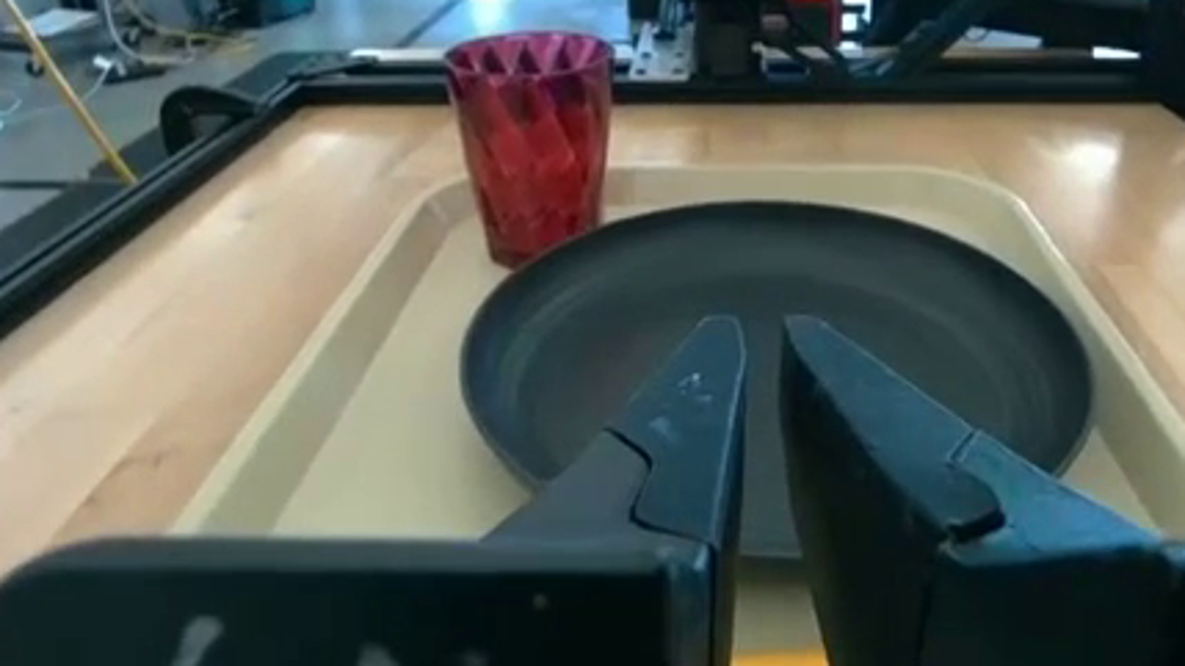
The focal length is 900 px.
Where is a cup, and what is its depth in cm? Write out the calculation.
Position in the image: (531, 139)
Edge pixels: (465, 161), (610, 126)
Apparent size = sqrt((610 - 465)**2 + (161 - 126)**2) = 149 px
Actual size ~ 7.8 cm
Distance = focal length * actual size / apparent size = 900 * 7.8 / 149 = 47.1 cm
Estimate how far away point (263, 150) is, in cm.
67.0
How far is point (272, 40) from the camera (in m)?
4.150
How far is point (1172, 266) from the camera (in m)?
0.489
